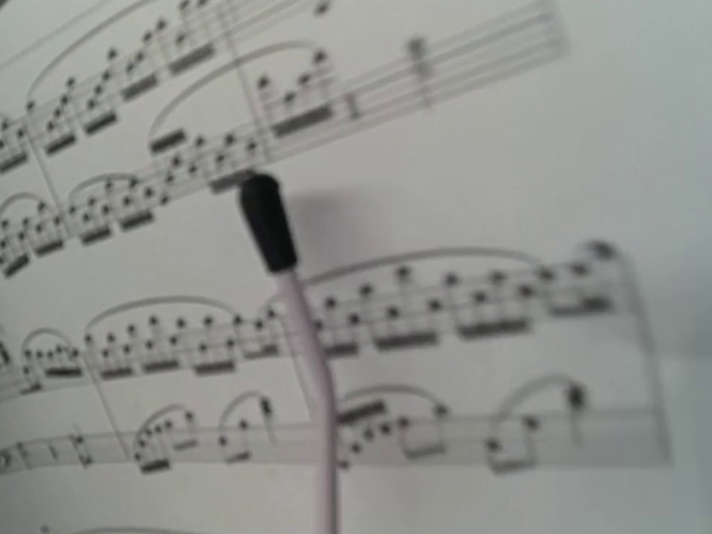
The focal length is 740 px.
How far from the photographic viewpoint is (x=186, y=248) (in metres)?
0.113

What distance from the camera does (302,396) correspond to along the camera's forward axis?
112mm

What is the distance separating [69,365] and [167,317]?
0.028m

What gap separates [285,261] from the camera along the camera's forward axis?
9.6 cm

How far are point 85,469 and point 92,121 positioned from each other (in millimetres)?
71

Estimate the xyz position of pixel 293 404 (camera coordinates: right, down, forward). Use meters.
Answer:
(-0.010, 0.021, 0.114)

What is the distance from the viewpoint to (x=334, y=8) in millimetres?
84

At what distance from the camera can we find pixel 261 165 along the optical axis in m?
0.105

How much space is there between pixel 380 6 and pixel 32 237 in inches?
2.98

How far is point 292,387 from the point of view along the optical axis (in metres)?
0.112

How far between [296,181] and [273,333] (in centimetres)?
2.3

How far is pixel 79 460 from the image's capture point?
5.53 inches

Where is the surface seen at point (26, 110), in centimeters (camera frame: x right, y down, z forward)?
(-5.4, -2.6, 11.4)

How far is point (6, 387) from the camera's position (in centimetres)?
14.1

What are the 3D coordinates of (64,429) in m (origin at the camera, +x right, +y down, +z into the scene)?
(-0.057, 0.032, 0.139)

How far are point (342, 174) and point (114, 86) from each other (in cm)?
3.9

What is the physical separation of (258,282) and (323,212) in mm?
15

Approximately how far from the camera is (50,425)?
14.0 centimetres
